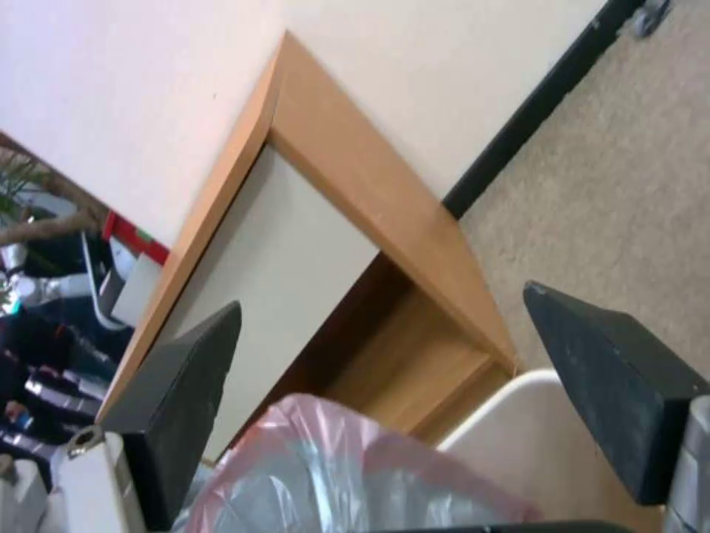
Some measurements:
<question>What's the depth to the spot at pixel <509, 275>? No need to be exact. Answer in a sentence.</question>
<answer>The camera sees the spot at pixel <509, 275> at a depth of 25 inches.</answer>
<question>What's the camera depth reading for the spot at pixel <45, 98>? No need to be exact. Answer in a sentence.</question>
<answer>The spot at pixel <45, 98> has a depth from the camera of 24 inches.</answer>
<question>does the spot at pixel <273, 323> sit closer to the lens than the spot at pixel <619, 27> does
Reply YES or NO.</question>
<answer>YES</answer>
<question>Can you estimate how far the spot at pixel <619, 27> is from the spot at pixel <45, 98>? No need to be exact. Answer in a sentence.</question>
<answer>The distance from the spot at pixel <45, 98> to the spot at pixel <619, 27> is 41 inches.</answer>
<question>So how far away from us is the spot at pixel <648, 204> in this picture? No need to be exact. Answer in a sentence.</question>
<answer>Looking through the camera, the spot at pixel <648, 204> is about 20 inches away.</answer>
<question>How far does the camera sit from the spot at pixel <433, 24>? No need to be exact. Answer in a sentence.</question>
<answer>The image puts the spot at pixel <433, 24> at a depth of 25 inches.</answer>
<question>Give an estimate of the distance between the spot at pixel <509, 275> and the spot at pixel <648, 204>. No need to be exact. Answer in a sentence.</question>
<answer>The distance separating the spot at pixel <509, 275> and the spot at pixel <648, 204> is roughly 8 inches.</answer>
<question>Camera distance of the spot at pixel <117, 61>? No need to be exact. Answer in a sentence.</question>
<answer>The spot at pixel <117, 61> appears at a camera distance of 24 inches.</answer>
